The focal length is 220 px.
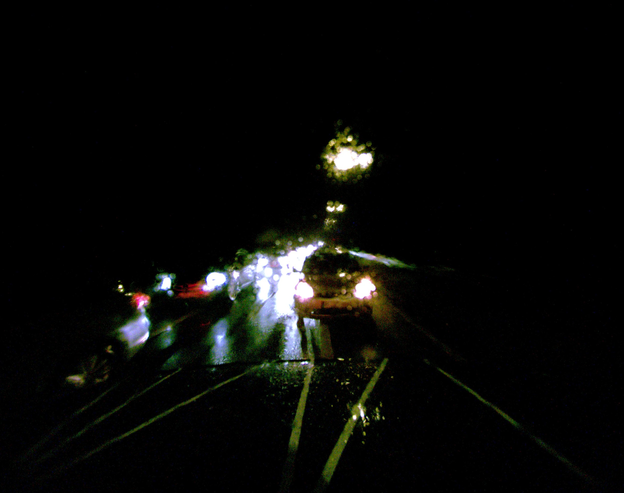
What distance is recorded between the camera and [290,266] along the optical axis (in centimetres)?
1410

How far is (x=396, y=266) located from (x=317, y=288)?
6.53m

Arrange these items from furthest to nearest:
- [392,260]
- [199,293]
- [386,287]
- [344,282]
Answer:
[392,260], [386,287], [199,293], [344,282]

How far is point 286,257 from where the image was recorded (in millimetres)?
14152

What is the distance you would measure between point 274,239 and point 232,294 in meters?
3.12

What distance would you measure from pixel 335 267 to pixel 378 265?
315 inches

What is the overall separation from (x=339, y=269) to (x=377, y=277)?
4.83m

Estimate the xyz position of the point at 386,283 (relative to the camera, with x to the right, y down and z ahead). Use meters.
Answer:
(2.92, 1.37, 8.70)

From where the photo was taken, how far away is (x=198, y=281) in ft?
19.0

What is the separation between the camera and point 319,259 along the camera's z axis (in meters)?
5.67

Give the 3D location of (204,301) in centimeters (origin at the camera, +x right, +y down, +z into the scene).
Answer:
(-279, 136, 564)

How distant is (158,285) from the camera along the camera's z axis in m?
5.52

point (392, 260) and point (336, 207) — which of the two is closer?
point (392, 260)

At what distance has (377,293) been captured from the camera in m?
7.37

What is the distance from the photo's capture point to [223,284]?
6.15 metres

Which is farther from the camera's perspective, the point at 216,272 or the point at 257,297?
the point at 257,297

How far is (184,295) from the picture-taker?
18.5 ft

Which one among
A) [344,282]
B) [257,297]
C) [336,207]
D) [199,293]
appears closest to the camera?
[344,282]

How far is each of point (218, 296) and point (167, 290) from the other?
125cm

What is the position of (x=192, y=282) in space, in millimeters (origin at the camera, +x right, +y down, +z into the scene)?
(-3117, 850, 5649)

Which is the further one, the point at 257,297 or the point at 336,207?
the point at 336,207

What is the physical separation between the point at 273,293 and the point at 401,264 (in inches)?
224

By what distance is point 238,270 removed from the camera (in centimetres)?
704
